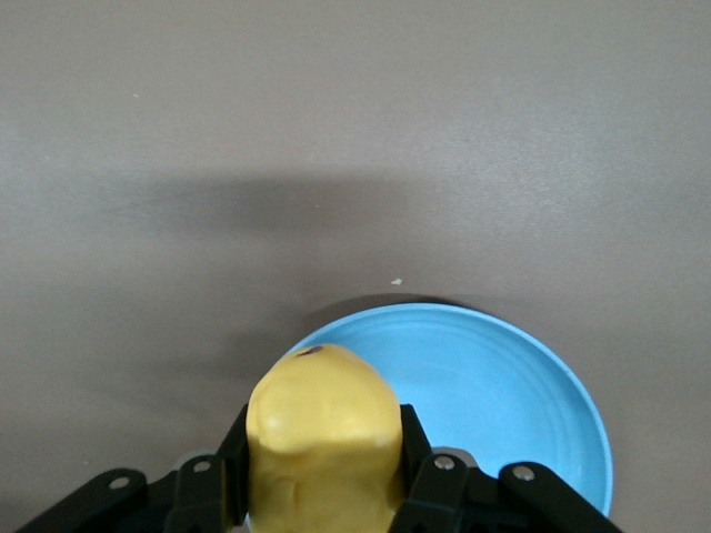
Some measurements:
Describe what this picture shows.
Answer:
A black gripper holds a yellow, rounded object in front of a round blue plate on a plain grey surface.
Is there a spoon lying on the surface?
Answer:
No, there is no spoon in view.
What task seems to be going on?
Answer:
Moving a yellow object to or from a plate
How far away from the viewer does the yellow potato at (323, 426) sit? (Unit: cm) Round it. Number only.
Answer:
13
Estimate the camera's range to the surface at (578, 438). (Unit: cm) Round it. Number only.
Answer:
23
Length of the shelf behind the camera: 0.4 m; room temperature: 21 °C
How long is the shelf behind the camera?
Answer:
0.4 m
